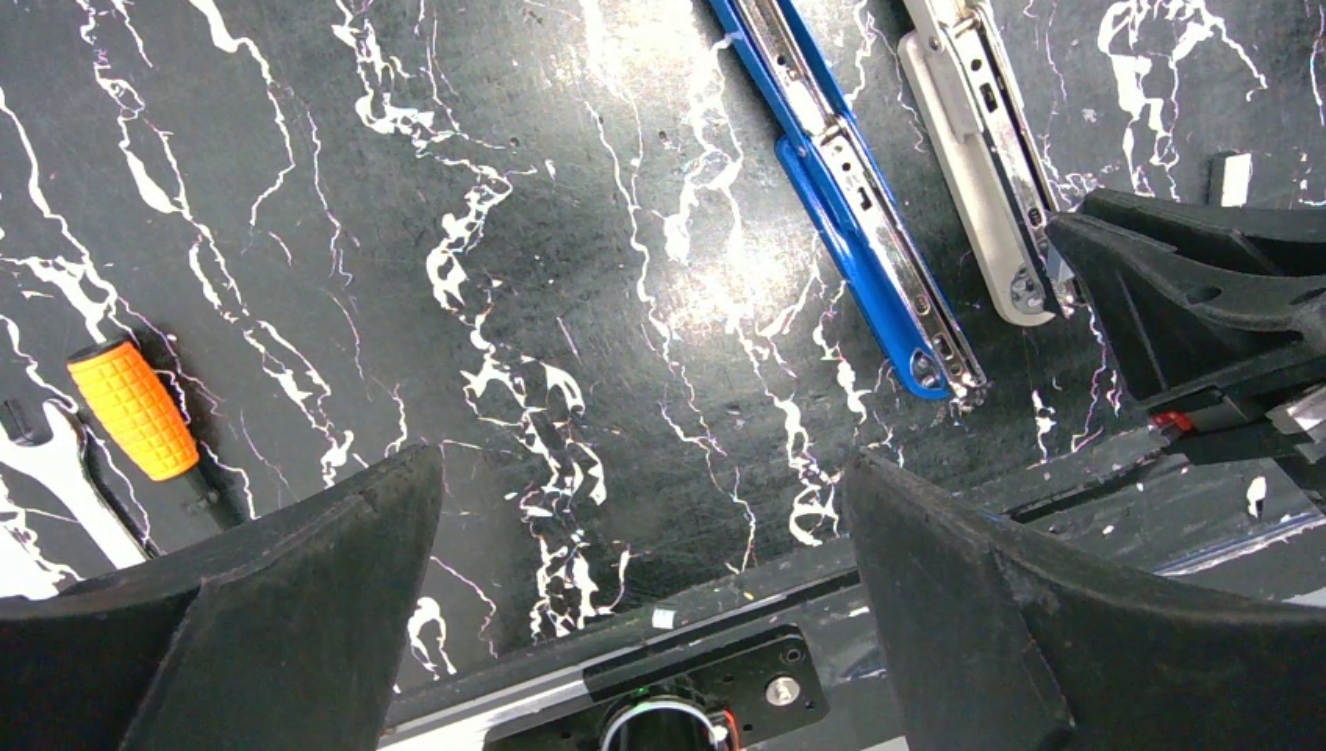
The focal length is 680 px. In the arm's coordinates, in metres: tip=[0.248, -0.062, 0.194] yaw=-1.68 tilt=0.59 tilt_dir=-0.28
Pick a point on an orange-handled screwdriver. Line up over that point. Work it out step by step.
Orange-handled screwdriver: at (118, 382)
Spot straight below the gripper: (603, 308)
Gap right in the picture ≈ -0.208 m
Gap up in the picture ≈ -0.024 m
Picture right, in the arm's axes = (cos(yaw), sin(yaw)) = (cos(-1.68), sin(-1.68)) = (-0.109, -0.994)
Picture up, in the arm's axes = (-sin(yaw), cos(yaw)) = (0.994, -0.109)
Move = gap right × picture right + gap up × picture up = -0.208 × (-0.109, -0.994) + (-0.024) × (0.994, -0.109) = (-0.001, 0.209) m
New position = tip + move = (0.248, -0.062) + (-0.001, 0.209) = (0.247, 0.147) m
Distance to move = √((-0.001)² + 0.209²) = 0.209 m
Lined up before moving (within 0.02 m)? 0.209 ≥ 0.02, so no
